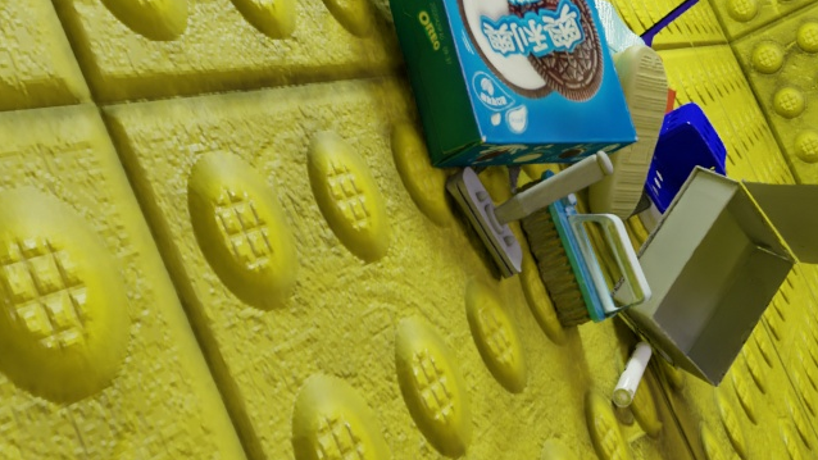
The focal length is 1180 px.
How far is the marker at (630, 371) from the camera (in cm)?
107.1
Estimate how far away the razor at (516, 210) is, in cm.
89.0
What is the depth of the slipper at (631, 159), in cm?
122.5
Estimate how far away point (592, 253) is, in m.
0.973
